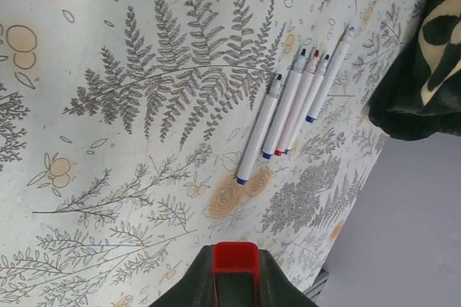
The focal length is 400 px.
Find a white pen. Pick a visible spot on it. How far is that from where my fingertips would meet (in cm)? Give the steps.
Where the fingertips would meet: at (239, 254), depth ≈ 14.9 cm
White pen: at (270, 99), depth ≈ 28.6 cm
Forward = object depth − fingertip depth = 28.6 − 14.9 = 13.7 cm
Right of the fingertips ≈ 2.1 cm
Down from the fingertips ≈ -9.5 cm
Distance = √(forward² + right² + down²) = √(13.7² + 2.1² + (-9.5)²) = 16.8 cm
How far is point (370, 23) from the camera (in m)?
0.360
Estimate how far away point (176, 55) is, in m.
0.206
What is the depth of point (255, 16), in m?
0.237
